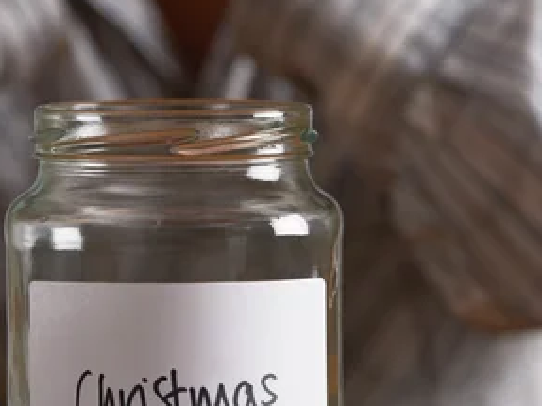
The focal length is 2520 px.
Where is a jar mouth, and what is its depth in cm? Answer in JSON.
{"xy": [174, 131], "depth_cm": 60.7}
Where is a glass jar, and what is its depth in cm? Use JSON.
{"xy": [176, 374], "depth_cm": 59.2}
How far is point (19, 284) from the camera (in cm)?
62.3
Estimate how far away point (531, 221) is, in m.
0.974
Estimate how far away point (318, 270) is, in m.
0.624
